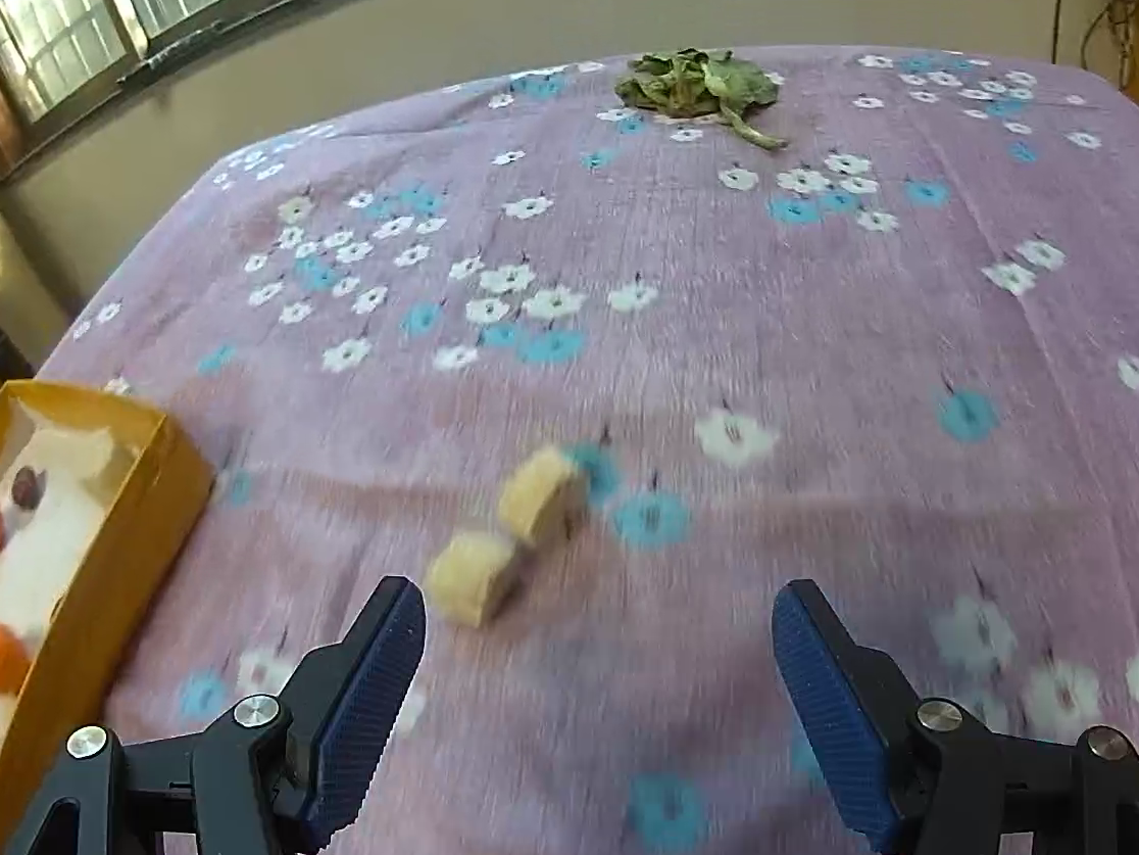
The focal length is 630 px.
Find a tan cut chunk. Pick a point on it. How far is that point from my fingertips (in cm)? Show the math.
Where the fingertips would meet: at (596, 596), depth ≈ 12.9 cm
Tan cut chunk: at (542, 500), depth ≈ 17.4 cm
Forward = object depth − fingertip depth = 17.4 − 12.9 = 4.5 cm
Right of the fingertips ≈ -1.5 cm
Down from the fingertips ≈ -1.5 cm
Distance = √(forward² + right² + down²) = √(4.5² + (-1.5)² + (-1.5)²) = 5.0 cm
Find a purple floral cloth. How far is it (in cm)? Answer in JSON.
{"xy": [877, 357], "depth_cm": 21.6}
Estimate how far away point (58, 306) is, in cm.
138.5
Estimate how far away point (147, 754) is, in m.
0.063
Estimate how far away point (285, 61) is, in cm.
102.5
